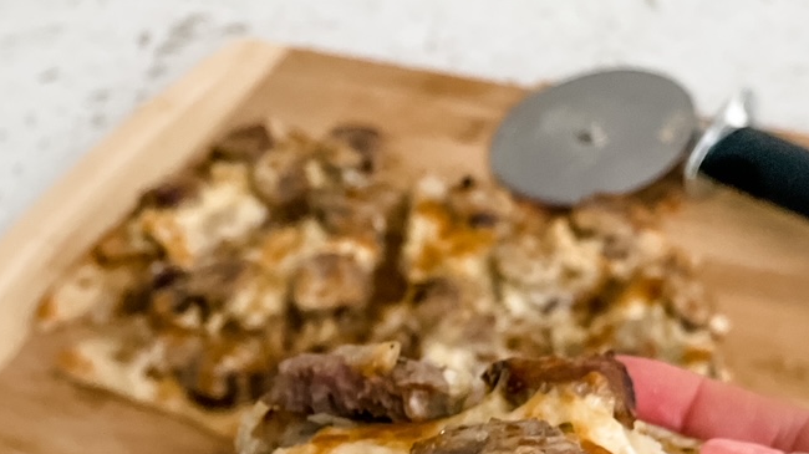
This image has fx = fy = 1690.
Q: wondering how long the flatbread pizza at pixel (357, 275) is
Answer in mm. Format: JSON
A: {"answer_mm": 239}
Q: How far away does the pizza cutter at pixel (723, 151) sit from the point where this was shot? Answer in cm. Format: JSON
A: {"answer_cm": 64.4}
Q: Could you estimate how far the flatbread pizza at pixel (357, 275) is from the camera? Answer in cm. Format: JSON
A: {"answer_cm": 62.8}
